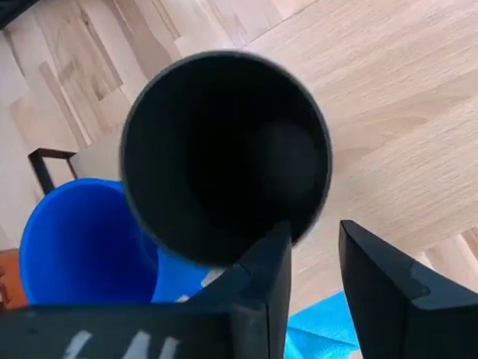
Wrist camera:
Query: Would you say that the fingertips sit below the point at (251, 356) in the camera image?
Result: no
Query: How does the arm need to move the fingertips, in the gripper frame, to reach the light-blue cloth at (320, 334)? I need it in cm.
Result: 2.4 right, 22.7 down, 17.7 forward
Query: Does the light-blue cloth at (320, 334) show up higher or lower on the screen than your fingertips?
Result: lower
